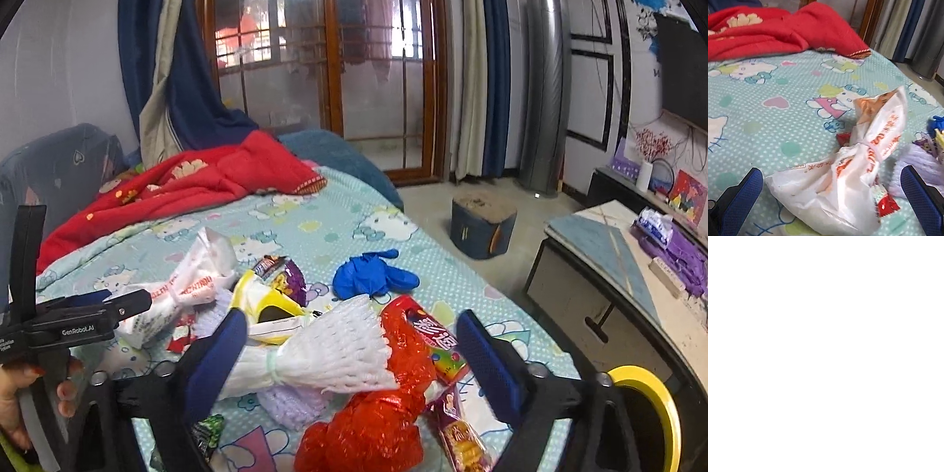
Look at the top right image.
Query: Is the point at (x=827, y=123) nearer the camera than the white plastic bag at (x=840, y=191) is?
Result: No
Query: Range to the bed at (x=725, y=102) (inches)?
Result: 8.3 in
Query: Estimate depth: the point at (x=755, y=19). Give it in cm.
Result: 36.8 cm
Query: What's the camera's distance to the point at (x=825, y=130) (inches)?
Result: 8.3 in
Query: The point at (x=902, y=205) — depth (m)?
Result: 0.151 m
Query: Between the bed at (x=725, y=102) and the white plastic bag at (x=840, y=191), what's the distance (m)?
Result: 0.199 m
